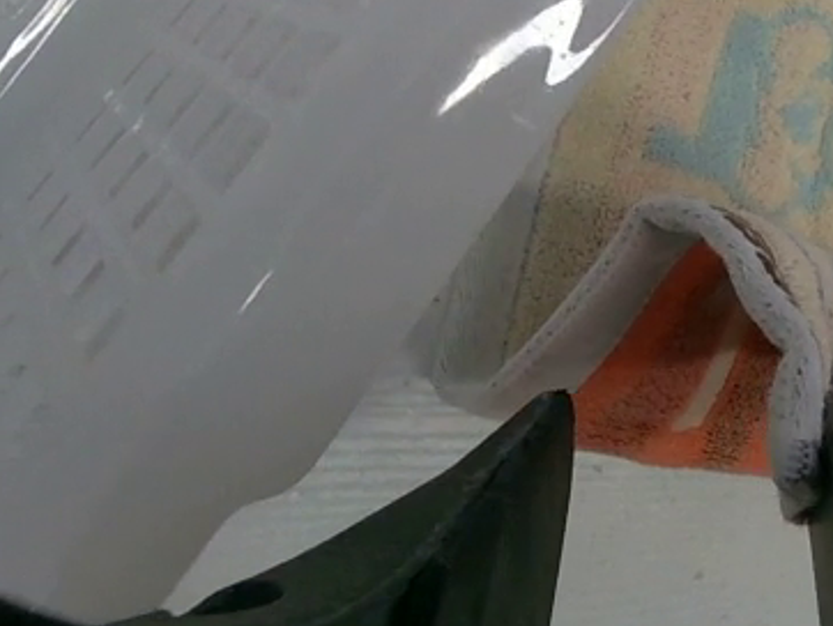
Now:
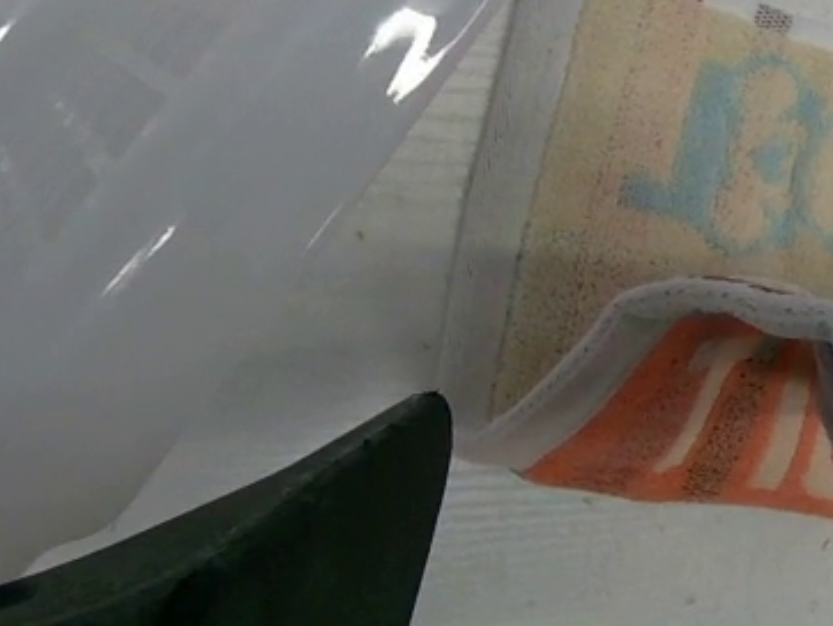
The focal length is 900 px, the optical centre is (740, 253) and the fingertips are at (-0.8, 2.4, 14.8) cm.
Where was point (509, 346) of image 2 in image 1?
[523, 302]
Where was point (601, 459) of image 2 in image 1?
[618, 412]
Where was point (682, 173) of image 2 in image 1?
[709, 128]
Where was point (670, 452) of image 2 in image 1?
[688, 408]
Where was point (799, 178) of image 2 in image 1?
[829, 140]
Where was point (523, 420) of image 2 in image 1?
[518, 374]
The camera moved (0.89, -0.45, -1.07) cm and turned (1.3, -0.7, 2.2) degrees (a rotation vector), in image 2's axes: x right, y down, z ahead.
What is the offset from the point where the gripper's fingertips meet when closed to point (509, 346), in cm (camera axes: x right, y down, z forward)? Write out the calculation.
In image 1: (523, 302)
Lens distortion: small
With the camera's turn undone = (523, 302) rotated by (-1.3, 0.7, -2.2) degrees = (537, 330)
Parallax in x = 537 - 509 = 28 px
Pixels from centre = 537 - 740 = -203 px
Depth = (focal length * move right - pixels from centre * move ahead) / parallax = (900 * 0.89 - (-203) * (-1.07)) / 28 = (801 - 217.21) / 28 = 583.79 / 28 = 20.8 cm
Right of the camera = (x - centre x) * depth / focal length = (509 - 740) * 20.8 / 900 = -5.3 cm
Down from the camera = (y - centre y) * depth / focal length = (346 - 253) * 20.8 / 900 = 2.1 cm
From the fingertips = (right, down, depth) - fingertips = (-5.3, 2.1, 20.8) - (-0.8, 2.4, 14.8) = (-4.5, -0.3, 6.0) cm
If I closed now, would that point be between the fingertips? no
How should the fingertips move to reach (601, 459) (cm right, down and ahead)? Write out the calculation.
In image 1: (618, 412)
Lens distortion: small
With the camera's turn undone = (618, 412) rotated by (-1.3, 0.7, -2.2) degrees = (635, 437)
Parallax in x = 635 - 601 = 34 px
Pixels from centre = 635 - 740 = -105 px
Depth = (focal length * move right - pixels from centre * move ahead) / parallax = (900 * 0.89 - (-105) * (-1.07)) / 34 = (801 - 112.35) / 34 = 688.65 / 34 = 20.3 cm
Right of the camera = (x - centre x) * depth / focal length = (601 - 740) * 20.3 / 900 = -3.1 cm
Down from the camera = (y - centre y) * depth / focal length = (459 - 253) * 20.3 / 900 = 4.6 cm
From the fingertips = (right, down, depth) - fingertips = (-3.1, 4.6, 20.3) - (-0.8, 2.4, 14.8) = (-2.3, 2.2, 5.5) cm
If I closed now, would that point be between the fingertips? no
